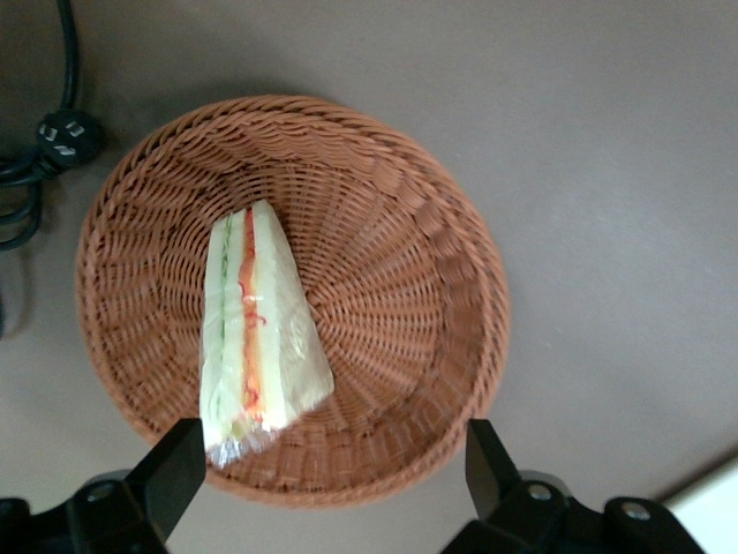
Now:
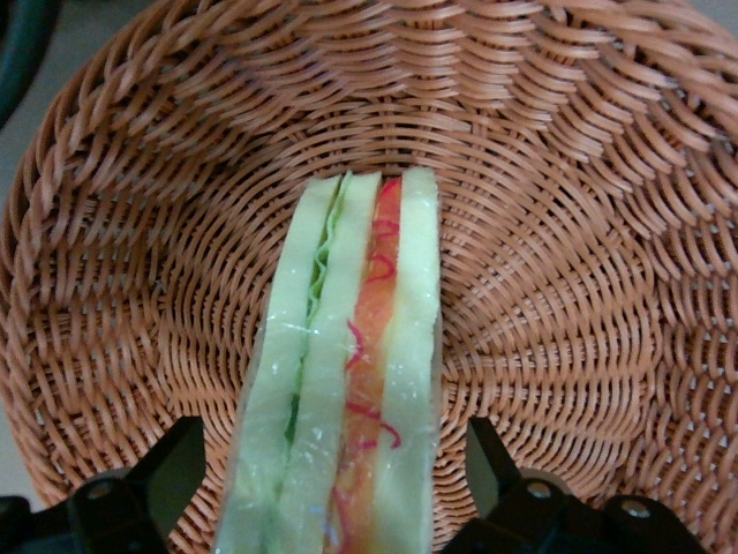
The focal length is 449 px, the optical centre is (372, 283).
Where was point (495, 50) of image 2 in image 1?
[268, 138]
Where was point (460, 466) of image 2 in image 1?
[352, 352]
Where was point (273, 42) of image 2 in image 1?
[170, 167]
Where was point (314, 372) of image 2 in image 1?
[226, 306]
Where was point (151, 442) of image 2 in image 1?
[183, 391]
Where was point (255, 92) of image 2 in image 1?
[173, 189]
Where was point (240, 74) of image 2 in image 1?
[162, 184]
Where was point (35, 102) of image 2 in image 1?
[69, 225]
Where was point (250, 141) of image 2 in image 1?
[182, 211]
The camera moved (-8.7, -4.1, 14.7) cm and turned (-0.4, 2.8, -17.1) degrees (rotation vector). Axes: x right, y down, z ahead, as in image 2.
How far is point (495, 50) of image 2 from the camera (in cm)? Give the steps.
Match in image 1: (268, 138)
Lens distortion: small
With the camera's turn undone = (268, 138) rotated by (0.4, -2.8, 17.1) degrees = (293, 105)
Shift in x = 293 - 495 = -202 px
Pixels from centre = 293 - 372 = -79 px
Depth = (focal length * move right - pixels from centre * move ahead) / shift = (449 * (-8.7) - (-79) * 14.7) / (-202) = (-3906.3 - (-1161.3)) / (-202) = -2745 / (-202) = 13.6 cm
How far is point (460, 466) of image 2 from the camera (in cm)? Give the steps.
Match in image 1: (352, 352)
Lens distortion: small
With the camera's turn undone = (352, 352) rotated by (0.4, -2.8, 17.1) degrees = (311, 337)
Shift in x = 311 - 460 = -149 px
Pixels from centre = 311 - 372 = -61 px
Depth = (focal length * move right - pixels from centre * move ahead) / shift = (449 * (-8.7) - (-61) * 14.7) / (-149) = (-3906.3 - (-896.7)) / (-149) = -3009.6 / (-149) = 20.2 cm
